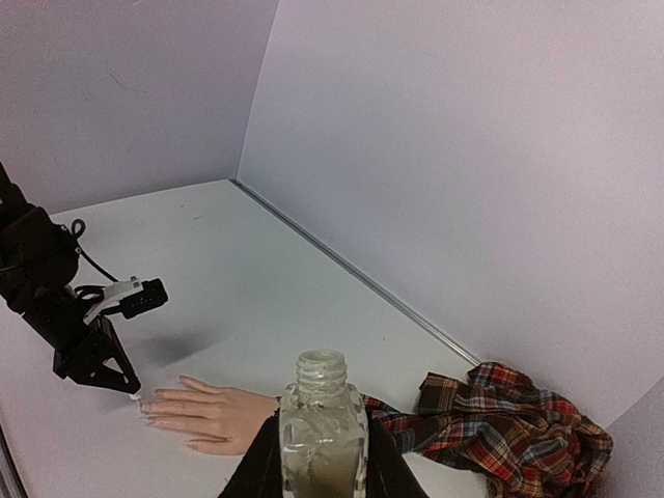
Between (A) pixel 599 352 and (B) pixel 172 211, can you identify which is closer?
(A) pixel 599 352

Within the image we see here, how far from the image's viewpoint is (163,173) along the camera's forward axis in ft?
2.769

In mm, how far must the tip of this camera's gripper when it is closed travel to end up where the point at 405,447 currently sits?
406

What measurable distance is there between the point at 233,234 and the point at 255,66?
0.467 m

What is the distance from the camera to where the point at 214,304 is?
23.13 inches

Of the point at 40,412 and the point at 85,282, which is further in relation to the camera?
the point at 85,282

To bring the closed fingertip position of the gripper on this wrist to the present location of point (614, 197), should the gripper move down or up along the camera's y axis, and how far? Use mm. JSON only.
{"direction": "up", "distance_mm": 135}

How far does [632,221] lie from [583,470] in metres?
0.408

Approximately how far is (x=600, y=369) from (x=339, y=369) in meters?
0.693

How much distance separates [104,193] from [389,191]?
0.662 m

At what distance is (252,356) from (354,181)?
440mm

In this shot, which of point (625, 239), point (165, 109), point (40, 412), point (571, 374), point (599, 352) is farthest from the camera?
point (165, 109)

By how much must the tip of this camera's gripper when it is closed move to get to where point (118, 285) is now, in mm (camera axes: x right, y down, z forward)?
(-220, -13, 241)

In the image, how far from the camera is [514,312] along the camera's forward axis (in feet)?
1.986

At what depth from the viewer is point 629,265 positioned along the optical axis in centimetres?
44.6

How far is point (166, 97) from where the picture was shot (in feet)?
2.397

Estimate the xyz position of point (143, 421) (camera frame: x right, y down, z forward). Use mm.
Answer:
(-228, 217, 376)

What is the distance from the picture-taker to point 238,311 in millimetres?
590

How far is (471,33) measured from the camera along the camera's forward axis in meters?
0.524

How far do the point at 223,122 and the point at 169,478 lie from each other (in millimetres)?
837

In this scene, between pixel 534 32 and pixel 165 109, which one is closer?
pixel 534 32

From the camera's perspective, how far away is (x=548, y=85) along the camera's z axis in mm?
469

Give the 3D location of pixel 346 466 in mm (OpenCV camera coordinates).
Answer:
(5, 50, 72)

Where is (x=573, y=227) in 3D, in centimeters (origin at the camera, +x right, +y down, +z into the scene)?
(41.9, -3.7, 50.3)

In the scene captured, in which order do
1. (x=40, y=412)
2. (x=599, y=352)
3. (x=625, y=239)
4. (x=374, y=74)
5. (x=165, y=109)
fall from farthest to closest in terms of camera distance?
1. (x=165, y=109)
2. (x=374, y=74)
3. (x=599, y=352)
4. (x=625, y=239)
5. (x=40, y=412)

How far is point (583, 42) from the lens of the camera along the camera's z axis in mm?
404

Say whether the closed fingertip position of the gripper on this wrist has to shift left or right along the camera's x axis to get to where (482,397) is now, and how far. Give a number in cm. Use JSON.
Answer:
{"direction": "right", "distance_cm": 23.4}
